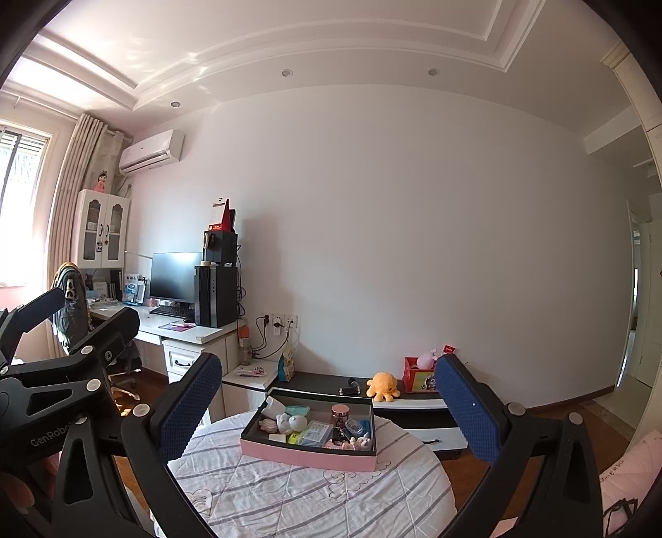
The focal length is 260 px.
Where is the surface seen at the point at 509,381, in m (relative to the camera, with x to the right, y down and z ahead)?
(1.405, 0.749, 1.477)

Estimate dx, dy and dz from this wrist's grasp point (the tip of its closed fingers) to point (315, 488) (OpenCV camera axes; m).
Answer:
(-0.022, 0.345, 0.233)

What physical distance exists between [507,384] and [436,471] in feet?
5.381

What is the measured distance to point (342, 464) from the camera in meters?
0.418

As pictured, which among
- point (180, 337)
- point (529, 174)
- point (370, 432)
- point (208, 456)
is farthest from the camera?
point (529, 174)

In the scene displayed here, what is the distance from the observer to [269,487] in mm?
352

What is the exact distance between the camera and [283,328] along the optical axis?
1.685 meters

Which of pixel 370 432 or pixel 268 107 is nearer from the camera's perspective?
pixel 370 432

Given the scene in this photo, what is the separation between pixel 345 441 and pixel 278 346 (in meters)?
1.253

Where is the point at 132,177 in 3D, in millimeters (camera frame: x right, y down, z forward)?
(-2043, -1112, 1930)

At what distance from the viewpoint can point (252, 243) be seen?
5.660 feet

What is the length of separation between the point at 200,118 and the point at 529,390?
371.8cm

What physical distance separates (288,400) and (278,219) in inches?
51.54

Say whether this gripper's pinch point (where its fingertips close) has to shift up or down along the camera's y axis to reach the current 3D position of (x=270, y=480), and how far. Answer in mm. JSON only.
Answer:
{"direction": "down", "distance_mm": 340}

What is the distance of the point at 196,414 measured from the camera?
0.084 meters

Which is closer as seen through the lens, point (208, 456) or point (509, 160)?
point (208, 456)

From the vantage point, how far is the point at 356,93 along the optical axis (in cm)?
159.6

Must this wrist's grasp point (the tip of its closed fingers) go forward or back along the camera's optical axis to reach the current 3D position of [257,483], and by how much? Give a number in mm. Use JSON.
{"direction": "forward", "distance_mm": 227}

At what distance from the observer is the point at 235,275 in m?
1.623

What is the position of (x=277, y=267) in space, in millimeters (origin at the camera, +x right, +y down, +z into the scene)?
(-331, -111, 1702)

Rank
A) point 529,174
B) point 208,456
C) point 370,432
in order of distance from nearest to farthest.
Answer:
point 208,456 < point 370,432 < point 529,174

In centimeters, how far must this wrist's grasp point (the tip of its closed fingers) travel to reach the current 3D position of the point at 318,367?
164.1

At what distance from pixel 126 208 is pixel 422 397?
3.000 m

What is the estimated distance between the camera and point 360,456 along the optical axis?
41.4 cm

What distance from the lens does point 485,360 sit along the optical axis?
4.958 feet

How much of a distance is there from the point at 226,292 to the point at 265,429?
44.89 inches
